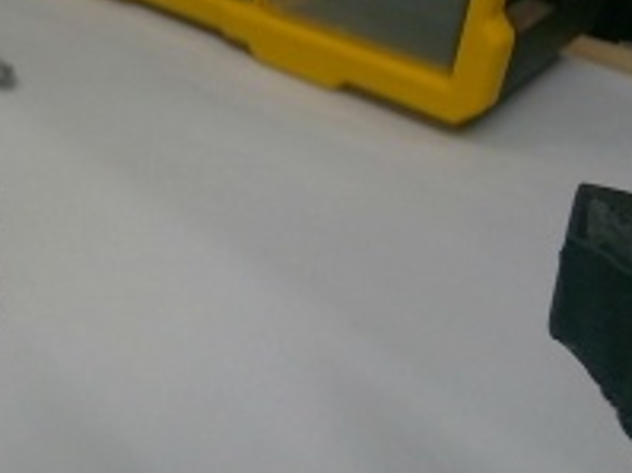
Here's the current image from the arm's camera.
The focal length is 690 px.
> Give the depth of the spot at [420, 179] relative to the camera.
30.2 cm.
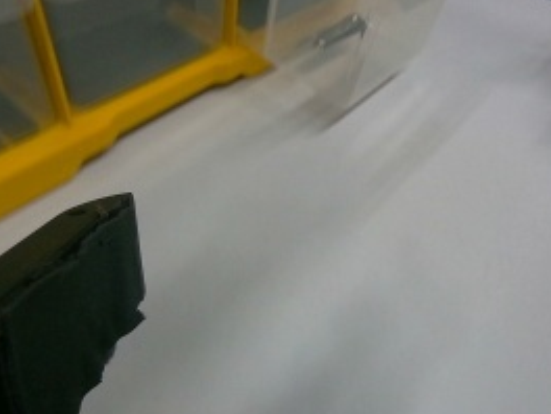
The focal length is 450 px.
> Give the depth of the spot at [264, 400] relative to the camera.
19.0 cm.
